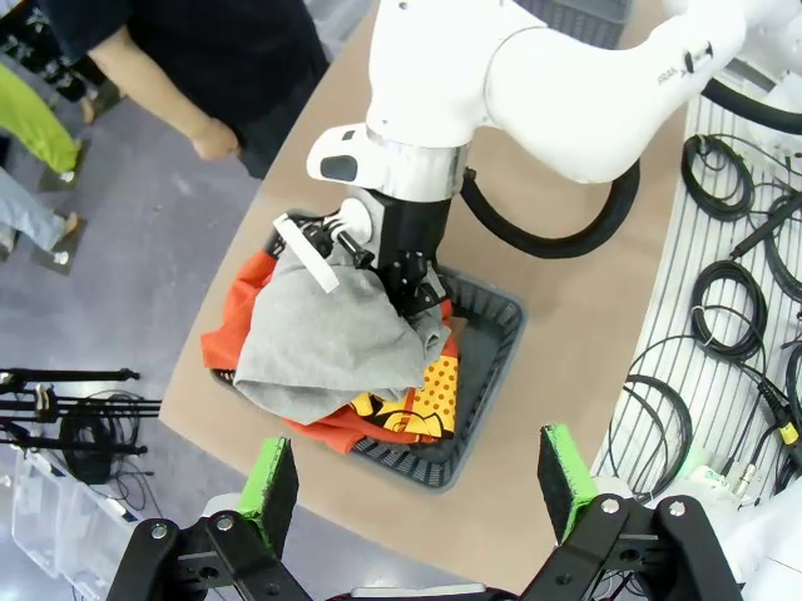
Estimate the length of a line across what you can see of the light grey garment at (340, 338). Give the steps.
Actual size ≈ 14.9 cm
Edges: (294, 420), (376, 277)
Size in the image = sqrt((376 - 294)^2 + (420 - 277)^2) = 165 px
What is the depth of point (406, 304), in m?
0.429
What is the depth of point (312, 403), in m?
0.392
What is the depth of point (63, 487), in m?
1.427
